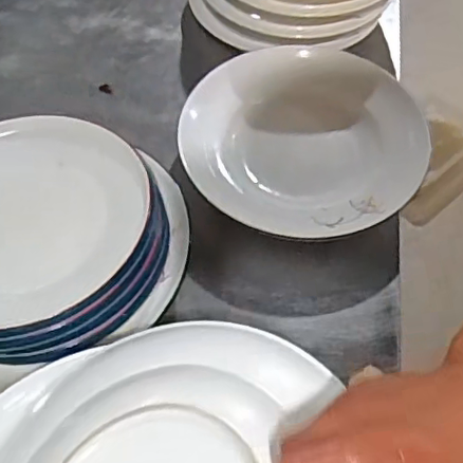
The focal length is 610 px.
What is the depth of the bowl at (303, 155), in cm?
75.7
